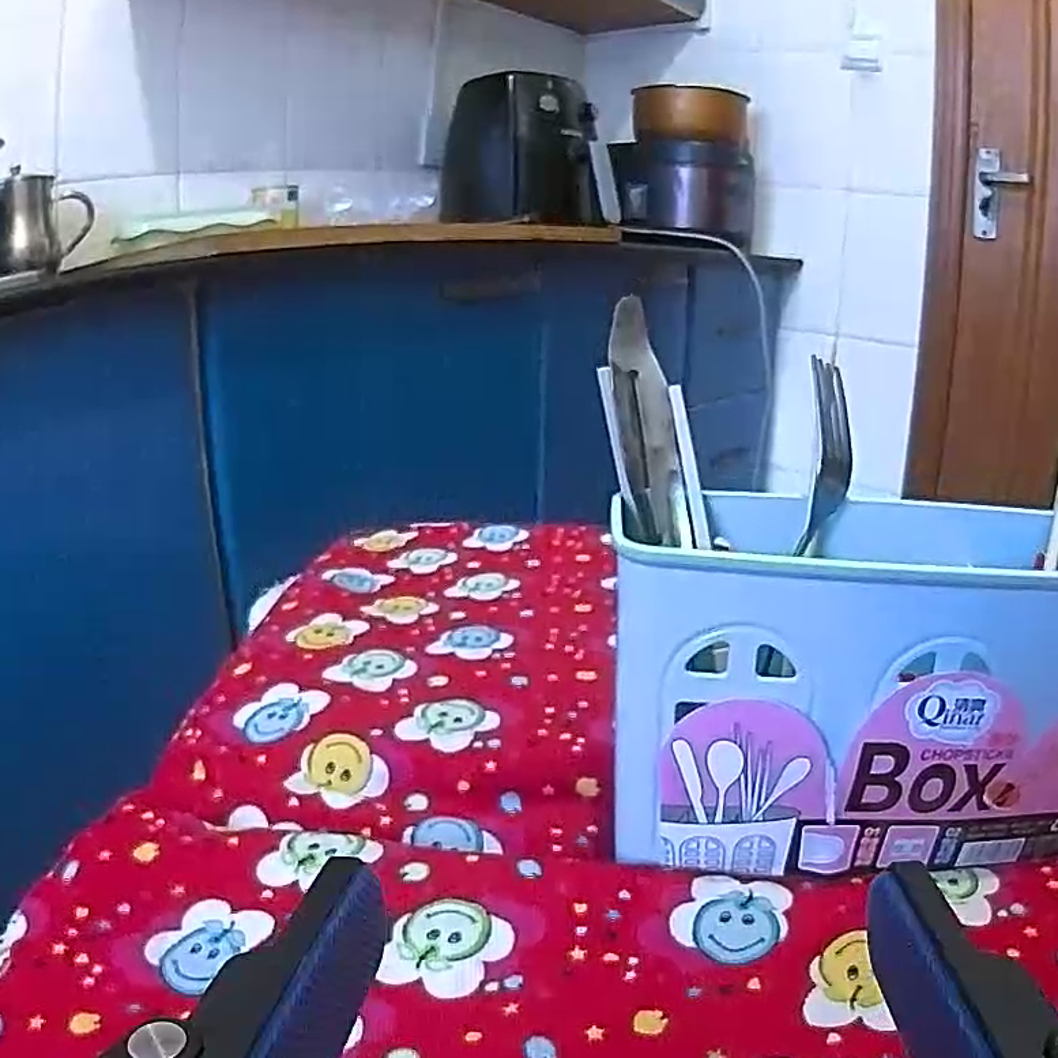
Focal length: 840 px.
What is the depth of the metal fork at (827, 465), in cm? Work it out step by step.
Actual size ≈ 5.5 cm
Edges: (822, 532), (836, 366)
Size in pixels = √((836 − 822)² + (532 − 366)²) = 167 px
Depth = focal length × actual size / size in pixels = 840 × 5.5 / 167 = 27.7 cm
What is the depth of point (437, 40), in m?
1.208
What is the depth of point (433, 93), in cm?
125.0
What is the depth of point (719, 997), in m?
0.217
